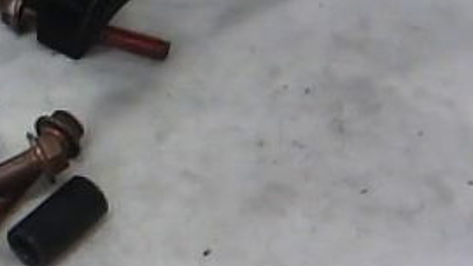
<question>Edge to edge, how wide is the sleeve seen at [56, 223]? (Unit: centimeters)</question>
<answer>The sleeve seen at [56, 223] has a width of 1.8 cm.</answer>
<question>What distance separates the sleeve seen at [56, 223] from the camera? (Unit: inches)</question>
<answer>The depth of the sleeve seen at [56, 223] is 11.3 in.</answer>
